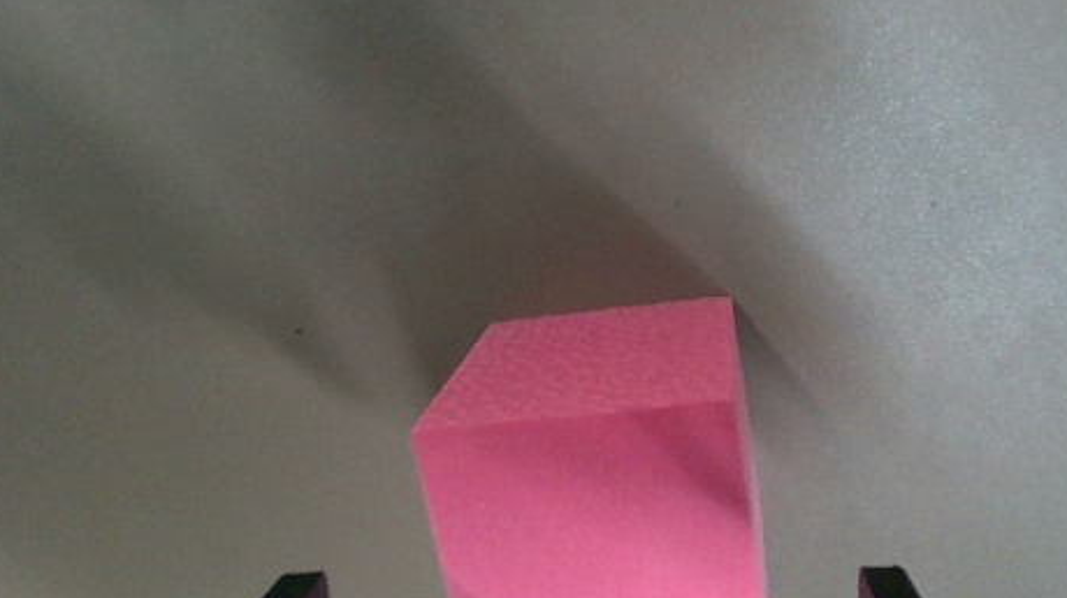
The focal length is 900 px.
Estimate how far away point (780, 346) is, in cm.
21.4
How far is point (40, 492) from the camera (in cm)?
23.8
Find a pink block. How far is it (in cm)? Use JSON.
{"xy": [583, 453], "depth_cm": 15.1}
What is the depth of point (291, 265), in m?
0.218
